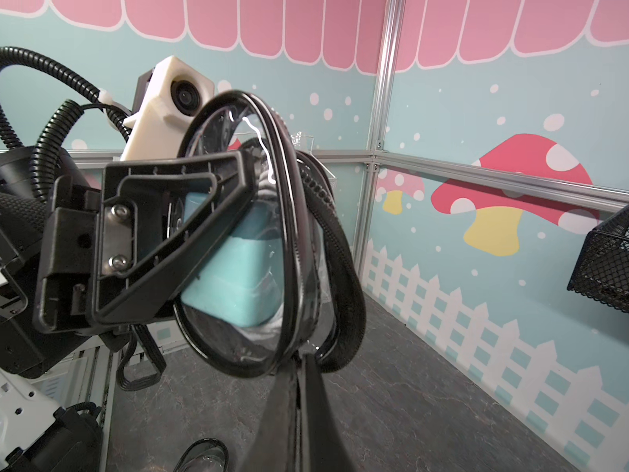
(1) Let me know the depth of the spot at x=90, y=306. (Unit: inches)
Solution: 3.9
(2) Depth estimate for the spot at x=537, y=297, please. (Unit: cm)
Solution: 55.4
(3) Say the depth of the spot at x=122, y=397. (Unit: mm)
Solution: 501
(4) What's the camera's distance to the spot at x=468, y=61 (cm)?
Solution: 59.9
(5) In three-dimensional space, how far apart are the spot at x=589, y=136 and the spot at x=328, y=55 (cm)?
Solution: 53.7
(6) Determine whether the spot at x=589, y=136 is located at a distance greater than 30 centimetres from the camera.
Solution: Yes
